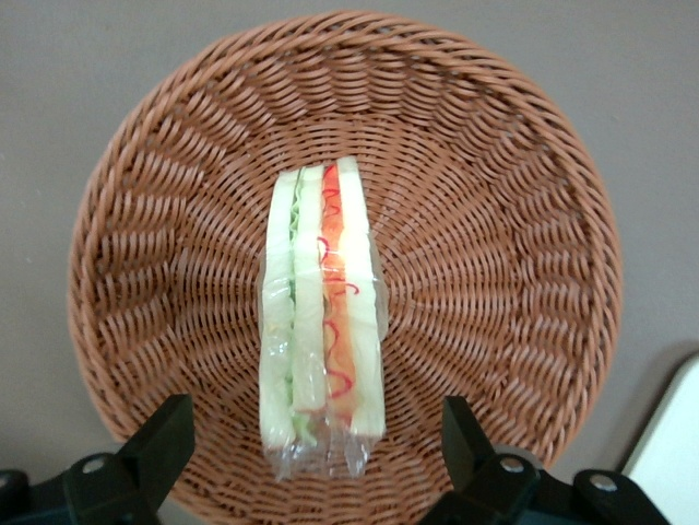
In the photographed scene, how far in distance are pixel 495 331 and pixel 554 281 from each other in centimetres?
4.8

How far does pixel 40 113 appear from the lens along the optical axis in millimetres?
260

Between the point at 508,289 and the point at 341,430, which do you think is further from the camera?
the point at 508,289

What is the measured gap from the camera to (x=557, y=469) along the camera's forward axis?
0.980 feet

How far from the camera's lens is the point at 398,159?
256 mm

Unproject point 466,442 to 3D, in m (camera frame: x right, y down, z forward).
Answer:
(0.032, 0.048, 0.116)

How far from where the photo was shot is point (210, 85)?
0.213 metres

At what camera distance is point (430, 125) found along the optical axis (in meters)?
0.251

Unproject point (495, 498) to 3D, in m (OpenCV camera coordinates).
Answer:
(0.032, 0.051, 0.093)

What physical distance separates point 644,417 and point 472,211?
0.196 meters

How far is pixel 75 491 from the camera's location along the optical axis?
9.6 cm

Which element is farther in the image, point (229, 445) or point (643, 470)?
point (643, 470)

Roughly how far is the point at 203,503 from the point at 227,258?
14.0 centimetres

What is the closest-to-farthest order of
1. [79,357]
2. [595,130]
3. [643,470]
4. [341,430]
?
1. [341,430]
2. [79,357]
3. [595,130]
4. [643,470]

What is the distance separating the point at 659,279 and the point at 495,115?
6.77 inches

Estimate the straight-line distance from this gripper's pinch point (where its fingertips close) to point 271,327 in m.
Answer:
0.035

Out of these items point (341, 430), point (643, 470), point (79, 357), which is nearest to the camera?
point (341, 430)

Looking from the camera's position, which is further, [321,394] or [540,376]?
[540,376]

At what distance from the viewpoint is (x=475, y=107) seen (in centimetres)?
22.6

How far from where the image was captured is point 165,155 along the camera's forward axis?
0.225m

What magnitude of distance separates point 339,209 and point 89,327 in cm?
14.5

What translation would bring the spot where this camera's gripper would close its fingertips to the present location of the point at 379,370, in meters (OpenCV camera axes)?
(0.023, -0.013, 0.001)

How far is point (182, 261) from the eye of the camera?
0.851 ft

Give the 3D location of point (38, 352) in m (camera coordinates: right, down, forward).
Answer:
(-0.205, 0.055, 0.275)

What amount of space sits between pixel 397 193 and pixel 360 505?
0.192 metres

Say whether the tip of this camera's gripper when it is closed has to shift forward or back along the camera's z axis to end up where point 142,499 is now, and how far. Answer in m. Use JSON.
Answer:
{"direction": "back", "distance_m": 0.075}

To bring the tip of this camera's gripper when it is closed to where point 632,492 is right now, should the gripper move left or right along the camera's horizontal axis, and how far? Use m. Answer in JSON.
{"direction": "right", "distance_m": 0.074}
